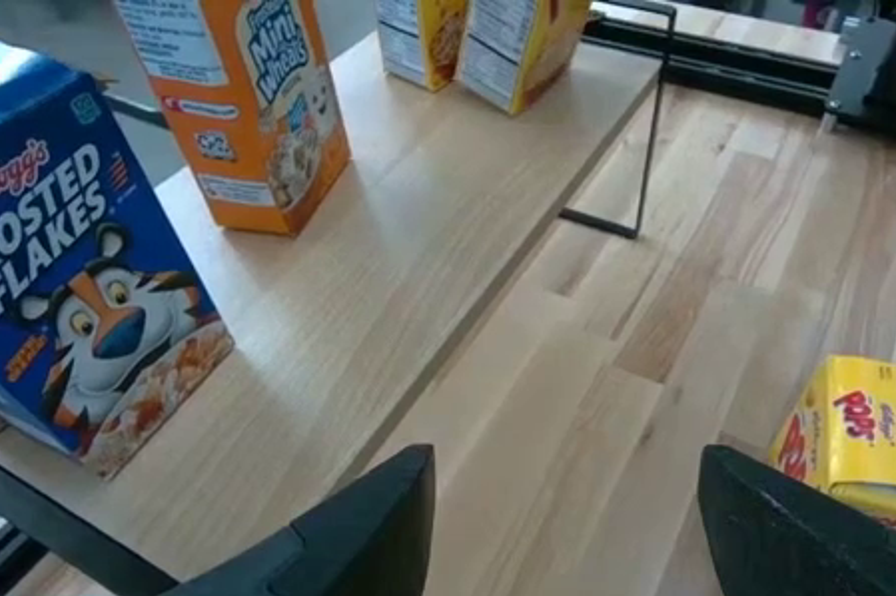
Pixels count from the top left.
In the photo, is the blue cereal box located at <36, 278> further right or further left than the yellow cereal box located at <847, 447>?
left
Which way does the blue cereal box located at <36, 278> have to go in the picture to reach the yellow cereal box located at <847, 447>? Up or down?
down
